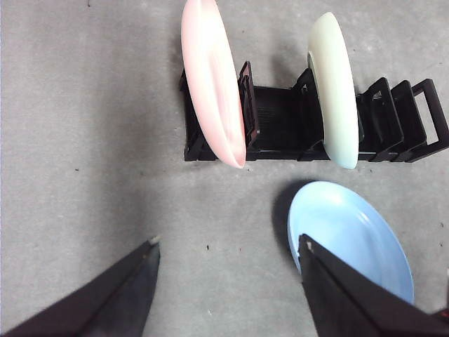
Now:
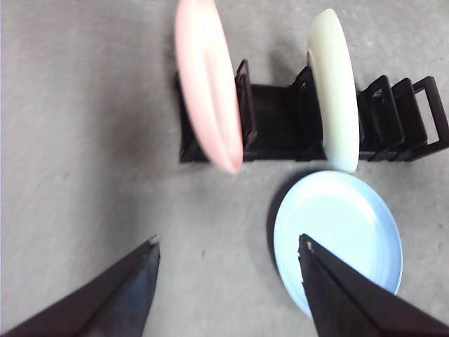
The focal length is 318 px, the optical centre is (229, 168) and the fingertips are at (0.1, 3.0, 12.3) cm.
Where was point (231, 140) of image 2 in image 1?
[235, 139]
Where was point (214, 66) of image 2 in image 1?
[218, 67]
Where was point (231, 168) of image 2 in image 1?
[235, 165]
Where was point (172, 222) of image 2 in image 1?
[177, 217]
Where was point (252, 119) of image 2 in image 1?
[255, 118]
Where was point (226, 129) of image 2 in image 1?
[230, 128]
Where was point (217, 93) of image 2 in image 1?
[221, 92]
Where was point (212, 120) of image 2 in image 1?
[216, 119]
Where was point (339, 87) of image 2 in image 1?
[339, 89]
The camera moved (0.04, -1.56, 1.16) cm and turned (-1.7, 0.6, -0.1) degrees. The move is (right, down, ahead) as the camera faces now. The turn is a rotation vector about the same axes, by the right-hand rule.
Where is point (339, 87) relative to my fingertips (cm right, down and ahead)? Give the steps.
Same point in image 1: (339, 89)
Lens distortion: small
With the camera's turn undone = (339, 89) rotated by (1.7, -0.6, 0.1) degrees = (336, 79)
Shift in y = 79 − 87 = -8 px, too small to triangulate
Estimated depth ≈ 32.6 cm
Right of the camera ≈ 11.1 cm
Down from the camera ≈ -8.3 cm
From the fingertips = (right, down, depth) − fingertips = (11.1, -8.3, 32.6) − (0.1, 3.0, 12.3) = (11.0, -11.3, 20.3) cm
Between the fingers? no
